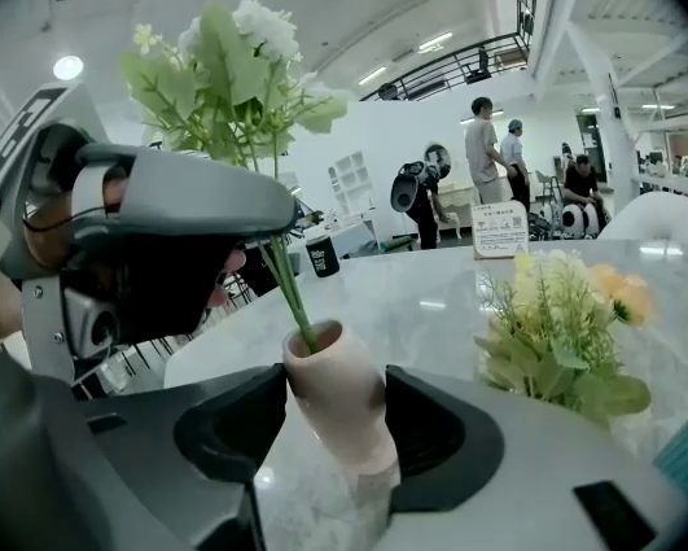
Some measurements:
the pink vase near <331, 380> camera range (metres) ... 0.08
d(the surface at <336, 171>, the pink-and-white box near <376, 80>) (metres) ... Pink-and-white box not found
